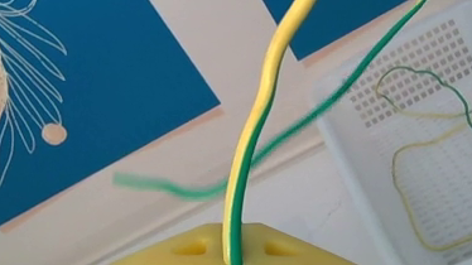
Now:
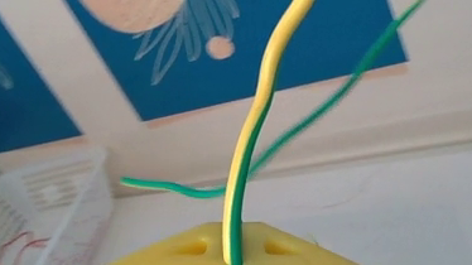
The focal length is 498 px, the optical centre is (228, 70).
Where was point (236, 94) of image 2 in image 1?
[80, 174]
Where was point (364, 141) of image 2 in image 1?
[207, 185]
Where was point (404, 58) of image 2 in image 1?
[217, 102]
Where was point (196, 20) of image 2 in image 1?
[25, 113]
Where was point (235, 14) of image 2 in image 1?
[59, 99]
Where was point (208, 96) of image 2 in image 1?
[55, 183]
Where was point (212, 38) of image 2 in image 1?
[45, 126]
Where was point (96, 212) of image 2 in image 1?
out of view
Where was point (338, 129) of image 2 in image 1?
[182, 180]
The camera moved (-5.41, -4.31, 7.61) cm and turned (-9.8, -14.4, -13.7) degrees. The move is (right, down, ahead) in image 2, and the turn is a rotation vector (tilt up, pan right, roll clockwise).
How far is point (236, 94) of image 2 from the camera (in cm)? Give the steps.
Match in image 1: (80, 174)
Lens distortion: small
Without the rotation = (80, 174) rotated by (9.8, 14.4, 13.7) degrees = (201, 64)
Parallax in x = 201 - 236 = -35 px
Pixels from centre = 201 - 228 = -27 px
Depth = (focal length * move right - pixels from centre * move ahead) / parallax = (498 * (-5.41) - (-27) * 7.61) / (-35) = (-2694.18 - (-205.47)) / (-35) = -2488.71 / (-35) = 71.1 cm
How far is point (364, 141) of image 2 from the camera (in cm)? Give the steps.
Match in image 1: (207, 185)
Lens distortion: small
Without the rotation = (207, 185) rotated by (9.8, 14.4, 13.7) degrees = (315, 106)
Parallax in x = 315 - 364 = -49 px
Pixels from centre = 315 - 228 = 87 px
Depth = (focal length * move right - pixels from centre * move ahead) / parallax = (498 * (-5.41) - 87 * 7.61) / (-49) = (-2694.18 - 662.07) / (-49) = -3356.25 / (-49) = 68.5 cm
